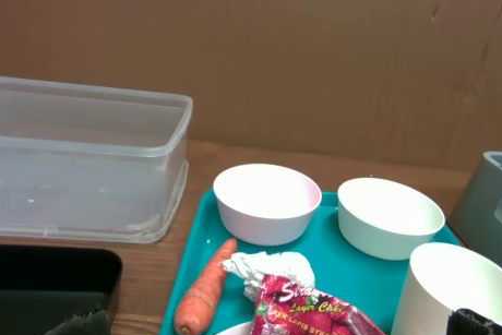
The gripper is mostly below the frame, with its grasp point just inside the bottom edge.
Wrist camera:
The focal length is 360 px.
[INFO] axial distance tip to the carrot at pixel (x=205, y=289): 149 millimetres
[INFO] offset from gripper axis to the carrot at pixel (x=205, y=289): left by 58 millimetres, down by 117 millimetres
